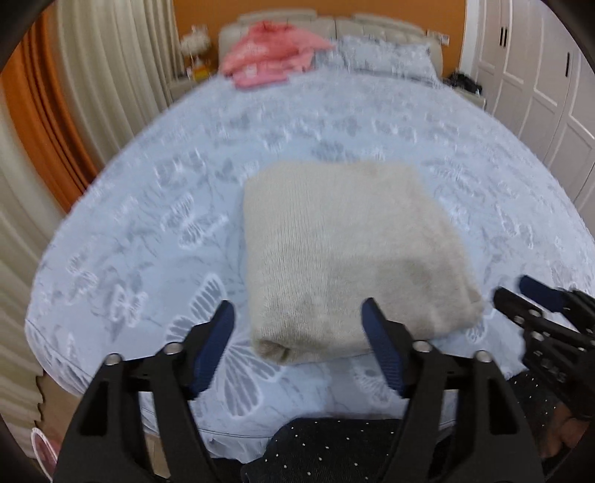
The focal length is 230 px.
If I drew a straight line from the pale blue butterfly-print cover at (148, 230) to the bed at (148, 207), how long would it be? Report lengths in cm.
Answer:
6.3 cm
Can you tell how far the pale blue butterfly-print cover at (148, 230) is from the camera? Report lengths in cm.
Answer:
31.1 cm
Judging from the image, how far is the surface at (244, 412) from the surface at (283, 429)? Report lengths in cm.
Answer:
4.1 cm
Depth-wise, the surface at (323, 100) or the surface at (283, 429): which comes first?
Answer:
The surface at (283, 429)
Is the bed at (148, 207) in excess of 62 cm from the lens? Answer yes or no.
Answer:
No
